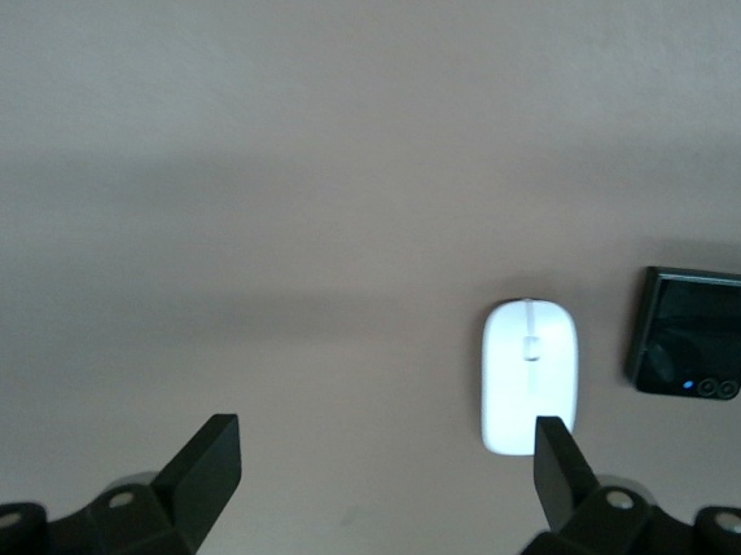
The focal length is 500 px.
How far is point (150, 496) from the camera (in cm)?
10.6
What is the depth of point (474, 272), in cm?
31.8
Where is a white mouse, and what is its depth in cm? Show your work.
Position in the image: (531, 348)
Endpoints: (482, 377), (577, 377)
Apparent size = 577 - 482 = 95 px
Actual size: about 5.8 cm
Distance = focal length * actual size / apparent size = 500 * 5.8 / 95 = 30.5 cm
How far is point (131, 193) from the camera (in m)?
0.305
